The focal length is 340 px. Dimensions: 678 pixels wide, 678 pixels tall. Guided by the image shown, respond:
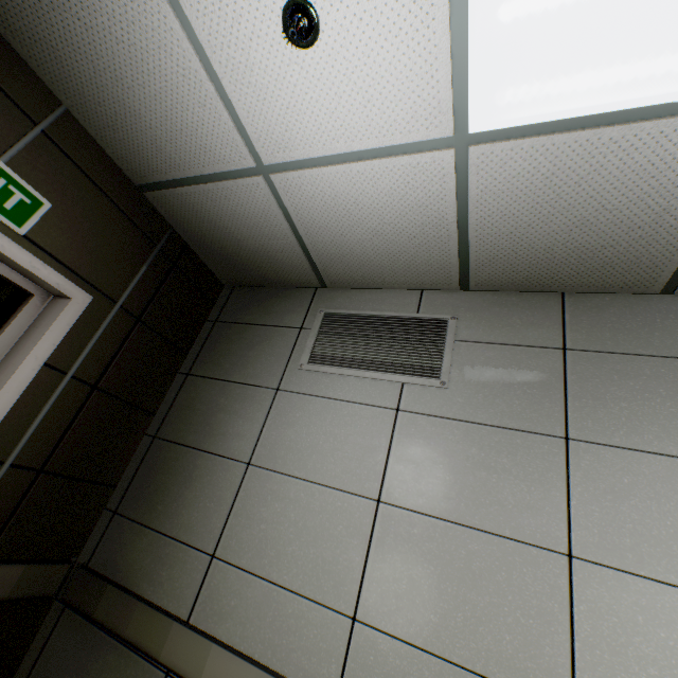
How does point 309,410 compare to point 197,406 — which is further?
point 197,406

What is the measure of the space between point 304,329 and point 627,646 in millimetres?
2132

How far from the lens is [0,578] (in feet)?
5.53

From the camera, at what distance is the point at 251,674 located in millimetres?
1464

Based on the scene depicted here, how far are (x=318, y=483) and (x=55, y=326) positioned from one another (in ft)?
5.45

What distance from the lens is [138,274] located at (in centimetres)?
225

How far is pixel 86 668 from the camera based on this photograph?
1720 millimetres

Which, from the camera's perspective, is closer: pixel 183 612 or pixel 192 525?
pixel 183 612

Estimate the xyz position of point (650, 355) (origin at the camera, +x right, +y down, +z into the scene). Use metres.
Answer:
(1.54, 0.08, 1.67)

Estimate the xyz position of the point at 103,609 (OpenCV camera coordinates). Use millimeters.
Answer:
(-1255, 1441, 1805)

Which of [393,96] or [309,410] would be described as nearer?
[393,96]

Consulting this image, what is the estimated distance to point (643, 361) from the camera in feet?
5.48

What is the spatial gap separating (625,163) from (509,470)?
4.50 feet

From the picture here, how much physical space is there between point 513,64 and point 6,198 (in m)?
2.24

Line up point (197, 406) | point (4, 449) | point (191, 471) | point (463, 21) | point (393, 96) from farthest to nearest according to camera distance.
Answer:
point (197, 406) → point (191, 471) → point (4, 449) → point (393, 96) → point (463, 21)

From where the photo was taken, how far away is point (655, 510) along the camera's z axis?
1.38 m

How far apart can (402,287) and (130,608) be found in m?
2.39

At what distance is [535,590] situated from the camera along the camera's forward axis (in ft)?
4.46

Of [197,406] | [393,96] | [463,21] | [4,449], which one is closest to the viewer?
[463,21]

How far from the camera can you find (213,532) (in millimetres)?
1886

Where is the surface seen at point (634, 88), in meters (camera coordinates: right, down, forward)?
(0.97, -0.83, 1.12)

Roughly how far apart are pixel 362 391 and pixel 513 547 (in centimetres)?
103

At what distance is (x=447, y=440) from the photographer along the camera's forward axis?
5.77 feet
